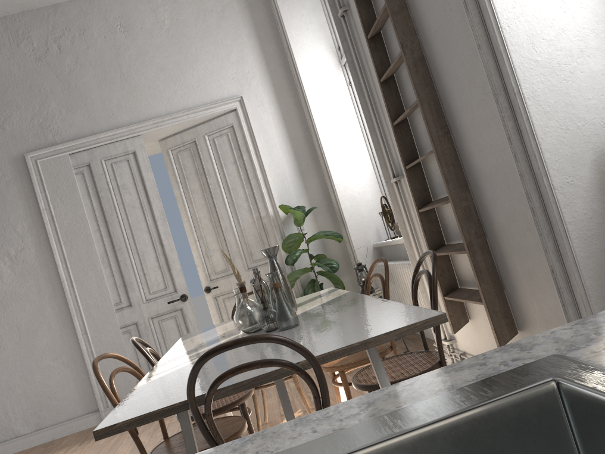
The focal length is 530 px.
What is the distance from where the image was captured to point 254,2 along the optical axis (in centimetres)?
599

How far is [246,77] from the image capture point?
591 cm

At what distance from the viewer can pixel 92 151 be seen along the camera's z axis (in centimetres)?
569

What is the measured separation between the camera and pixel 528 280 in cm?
226

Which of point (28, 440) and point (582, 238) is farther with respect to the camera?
point (28, 440)

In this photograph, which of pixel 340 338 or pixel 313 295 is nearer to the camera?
pixel 340 338

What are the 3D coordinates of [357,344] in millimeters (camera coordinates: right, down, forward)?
(167, 355, 1599)

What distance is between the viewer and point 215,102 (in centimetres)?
580

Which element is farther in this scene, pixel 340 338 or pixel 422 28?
pixel 422 28

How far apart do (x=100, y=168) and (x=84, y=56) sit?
48.3 inches

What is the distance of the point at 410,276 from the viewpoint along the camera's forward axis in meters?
4.18

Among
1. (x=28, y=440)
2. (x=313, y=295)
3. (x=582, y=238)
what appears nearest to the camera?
(x=582, y=238)

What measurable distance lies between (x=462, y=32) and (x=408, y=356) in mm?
1500

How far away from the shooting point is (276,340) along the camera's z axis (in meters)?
1.43

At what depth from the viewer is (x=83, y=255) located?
18.3 ft

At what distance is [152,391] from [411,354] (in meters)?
1.32

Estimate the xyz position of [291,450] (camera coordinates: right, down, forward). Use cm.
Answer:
(-1, 16, 39)

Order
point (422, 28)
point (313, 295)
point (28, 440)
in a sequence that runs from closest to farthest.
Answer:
1. point (422, 28)
2. point (313, 295)
3. point (28, 440)

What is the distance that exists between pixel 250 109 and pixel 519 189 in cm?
420

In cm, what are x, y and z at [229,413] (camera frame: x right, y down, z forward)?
(-47, 119, 337)

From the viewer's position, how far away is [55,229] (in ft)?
18.2

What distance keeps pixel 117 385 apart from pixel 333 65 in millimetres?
4060

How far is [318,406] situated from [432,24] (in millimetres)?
1790
